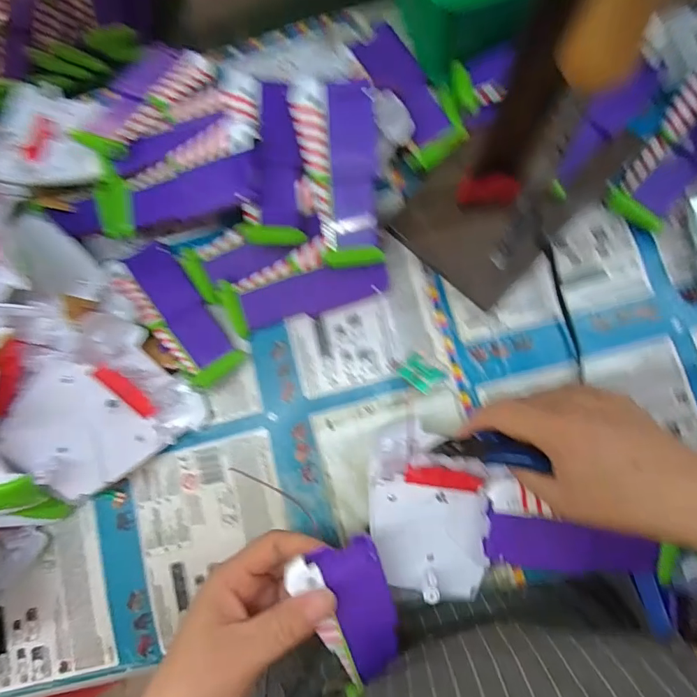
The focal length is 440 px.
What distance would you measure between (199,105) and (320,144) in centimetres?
10.7

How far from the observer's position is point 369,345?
323 millimetres

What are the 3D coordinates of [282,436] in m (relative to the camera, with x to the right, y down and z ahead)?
(-0.048, 0.064, 0.322)

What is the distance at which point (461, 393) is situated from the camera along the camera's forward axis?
311 millimetres

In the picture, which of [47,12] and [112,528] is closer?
[112,528]

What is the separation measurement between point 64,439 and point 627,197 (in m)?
0.413

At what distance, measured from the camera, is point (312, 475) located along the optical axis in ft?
1.039

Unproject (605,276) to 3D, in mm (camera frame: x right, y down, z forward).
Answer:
(181, -51, 311)

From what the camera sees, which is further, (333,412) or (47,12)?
(47,12)

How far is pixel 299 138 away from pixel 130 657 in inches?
14.95

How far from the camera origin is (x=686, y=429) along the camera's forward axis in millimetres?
292

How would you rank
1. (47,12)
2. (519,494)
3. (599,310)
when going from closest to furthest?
(519,494) < (599,310) < (47,12)

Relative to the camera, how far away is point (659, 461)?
0.735ft

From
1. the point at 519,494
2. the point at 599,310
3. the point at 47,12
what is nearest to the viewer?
the point at 519,494

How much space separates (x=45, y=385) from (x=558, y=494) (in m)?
0.315

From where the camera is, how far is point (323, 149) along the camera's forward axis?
11.58 inches

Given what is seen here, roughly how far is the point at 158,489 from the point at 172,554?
4.7 centimetres

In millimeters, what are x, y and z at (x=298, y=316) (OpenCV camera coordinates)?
(-37, -24, 330)

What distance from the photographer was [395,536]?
286 mm

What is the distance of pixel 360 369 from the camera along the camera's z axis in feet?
1.058

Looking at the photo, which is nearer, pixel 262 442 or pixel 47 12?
pixel 262 442

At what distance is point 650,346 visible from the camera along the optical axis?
0.985ft
